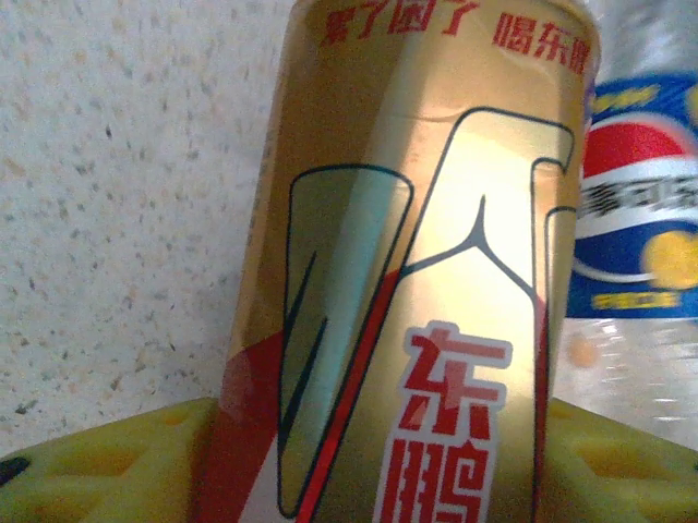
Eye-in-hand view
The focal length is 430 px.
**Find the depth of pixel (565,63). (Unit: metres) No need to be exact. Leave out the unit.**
0.06

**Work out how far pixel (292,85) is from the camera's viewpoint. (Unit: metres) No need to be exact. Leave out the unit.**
0.07

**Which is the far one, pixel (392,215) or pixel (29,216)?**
pixel (29,216)

